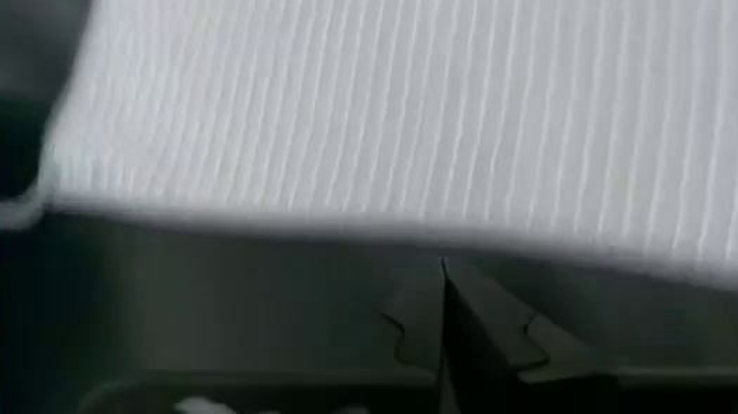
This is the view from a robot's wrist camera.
- What's the range from the camera to the point at (695,247)?
1. 133 mm 2. 198 mm 3. 60 mm 4. 90 mm
- 1. 133 mm
- Depth to the point at (211,268), please.
1. 54 mm 2. 184 mm 3. 123 mm 4. 82 mm
- 2. 184 mm
- Is the point at (256,32) nearer than 100 mm to the camera or not?
1. Yes 2. No
- 2. No
- For this image, is the camera closer to the point at (55,82) or not, when compared with the point at (509,336)?
1. No 2. Yes
- 1. No
- Determine whether the point at (259,239) or the point at (9,127) is closer to the camera.
1. the point at (9,127) 2. the point at (259,239)
- 2. the point at (259,239)
